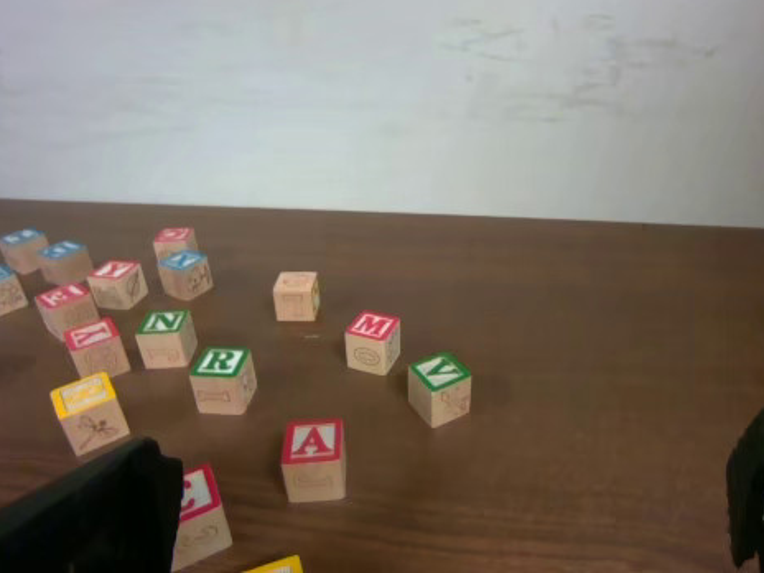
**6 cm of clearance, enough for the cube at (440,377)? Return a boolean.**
true

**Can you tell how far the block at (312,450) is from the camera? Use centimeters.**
The block at (312,450) sits about 27.8 cm away.

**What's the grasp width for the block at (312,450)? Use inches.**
Approximately 1.3 in.

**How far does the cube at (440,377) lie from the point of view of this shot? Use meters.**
About 0.328 m.

